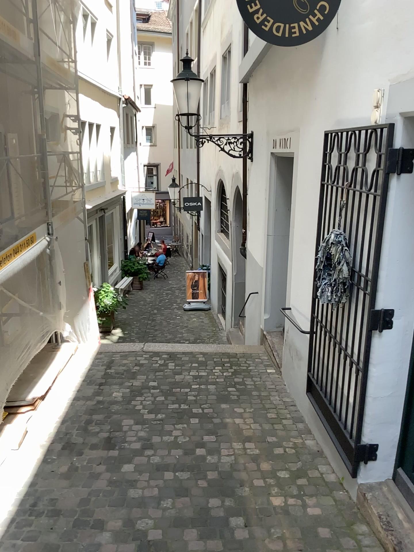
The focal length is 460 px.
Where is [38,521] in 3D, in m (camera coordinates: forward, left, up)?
(2.67, 0.98, -1.43)

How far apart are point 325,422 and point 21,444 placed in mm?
2327

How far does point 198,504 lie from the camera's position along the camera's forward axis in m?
2.83

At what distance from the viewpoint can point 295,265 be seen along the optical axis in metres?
4.09

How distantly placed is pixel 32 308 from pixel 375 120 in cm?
358

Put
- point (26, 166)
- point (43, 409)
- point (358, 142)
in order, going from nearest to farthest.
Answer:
point (358, 142) → point (43, 409) → point (26, 166)

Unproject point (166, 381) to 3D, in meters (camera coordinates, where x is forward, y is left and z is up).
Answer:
(4.93, 0.45, -1.15)

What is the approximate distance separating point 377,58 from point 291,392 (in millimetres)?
2821

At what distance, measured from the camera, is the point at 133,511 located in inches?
109

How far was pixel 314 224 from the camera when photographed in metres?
3.72

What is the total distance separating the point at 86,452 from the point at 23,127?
9.83ft

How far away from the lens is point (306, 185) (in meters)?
3.88

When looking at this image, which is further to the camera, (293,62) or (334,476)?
(293,62)

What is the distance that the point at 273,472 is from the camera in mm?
3189

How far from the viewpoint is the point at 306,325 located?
12.9 feet

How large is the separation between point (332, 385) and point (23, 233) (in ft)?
10.5

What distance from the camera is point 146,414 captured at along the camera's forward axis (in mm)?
4125

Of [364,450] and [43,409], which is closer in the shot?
[364,450]

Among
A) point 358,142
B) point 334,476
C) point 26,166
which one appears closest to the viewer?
point 358,142

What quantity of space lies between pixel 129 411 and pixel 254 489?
1569 mm

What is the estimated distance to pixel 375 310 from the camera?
2.54m

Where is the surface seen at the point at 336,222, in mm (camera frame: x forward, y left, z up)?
(3035, -847, 345)
